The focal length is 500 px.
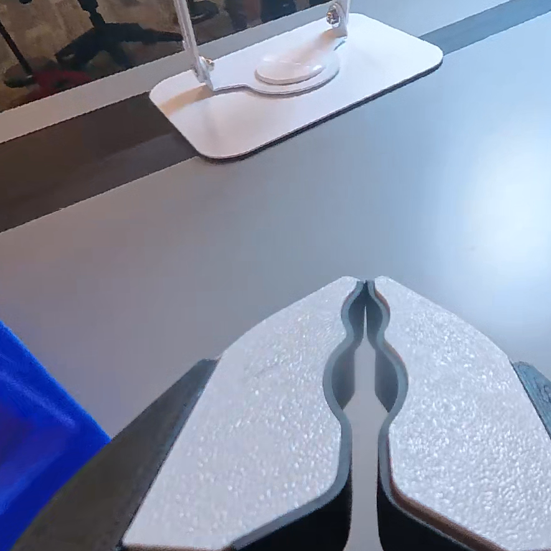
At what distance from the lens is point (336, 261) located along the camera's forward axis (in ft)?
0.95

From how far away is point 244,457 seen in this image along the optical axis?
0.08m

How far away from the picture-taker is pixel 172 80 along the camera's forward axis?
496 millimetres

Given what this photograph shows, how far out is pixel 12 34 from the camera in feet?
10.60

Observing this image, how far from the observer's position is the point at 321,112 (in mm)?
400

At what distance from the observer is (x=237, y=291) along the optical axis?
291mm

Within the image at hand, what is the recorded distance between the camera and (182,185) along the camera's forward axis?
380mm

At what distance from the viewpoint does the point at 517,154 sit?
316mm

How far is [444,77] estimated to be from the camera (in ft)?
1.33
